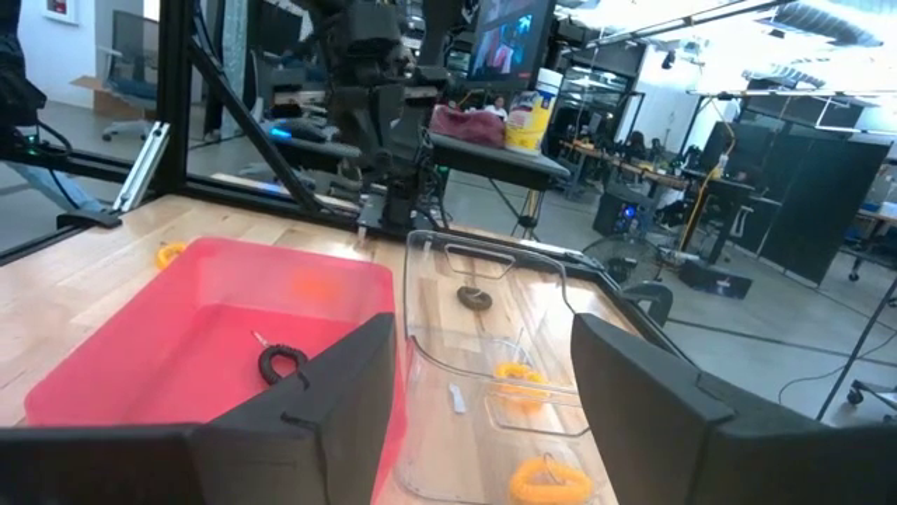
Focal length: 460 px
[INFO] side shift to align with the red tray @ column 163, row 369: Left: 230 mm
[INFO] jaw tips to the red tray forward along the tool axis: 198 mm
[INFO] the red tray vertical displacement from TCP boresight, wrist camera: Down: 149 mm
